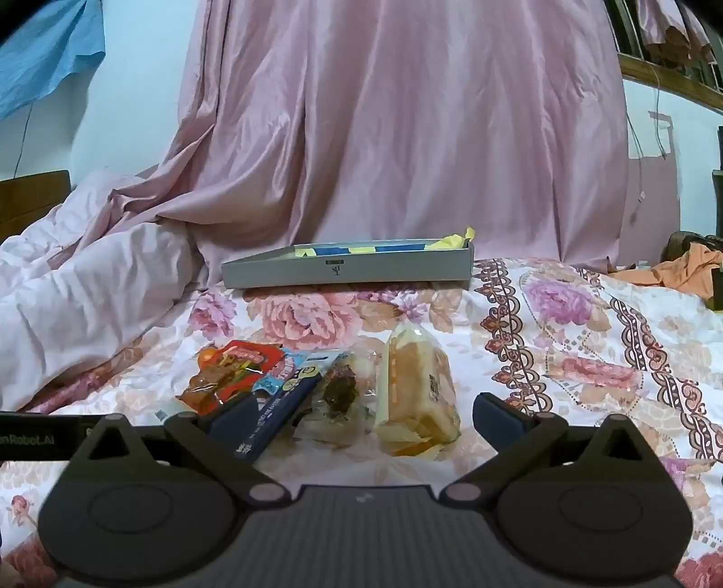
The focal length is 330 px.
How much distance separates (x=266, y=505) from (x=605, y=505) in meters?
0.062

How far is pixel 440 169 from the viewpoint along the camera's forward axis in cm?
62.5

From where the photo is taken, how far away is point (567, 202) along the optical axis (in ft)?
2.012

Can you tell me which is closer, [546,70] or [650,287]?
[650,287]

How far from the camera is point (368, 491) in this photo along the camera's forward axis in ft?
0.185

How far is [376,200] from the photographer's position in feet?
2.290

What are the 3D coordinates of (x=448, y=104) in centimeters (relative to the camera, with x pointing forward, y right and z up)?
(56.4, 16.7, 41.9)

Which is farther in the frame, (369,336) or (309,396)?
(369,336)

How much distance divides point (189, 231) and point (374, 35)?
61.5cm

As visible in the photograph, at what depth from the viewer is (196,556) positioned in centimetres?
3.5

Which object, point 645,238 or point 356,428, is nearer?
point 356,428

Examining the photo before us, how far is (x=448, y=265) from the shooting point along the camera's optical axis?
0.373 m

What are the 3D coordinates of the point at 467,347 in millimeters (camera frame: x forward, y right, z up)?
(372, 116, -38)

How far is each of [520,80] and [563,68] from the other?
0.122 metres

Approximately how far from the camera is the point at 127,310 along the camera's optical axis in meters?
0.410

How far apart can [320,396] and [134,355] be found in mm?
335

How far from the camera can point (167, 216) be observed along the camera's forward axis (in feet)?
1.592

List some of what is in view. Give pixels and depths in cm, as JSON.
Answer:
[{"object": "snacks", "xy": [334, 388], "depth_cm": 29.3}]
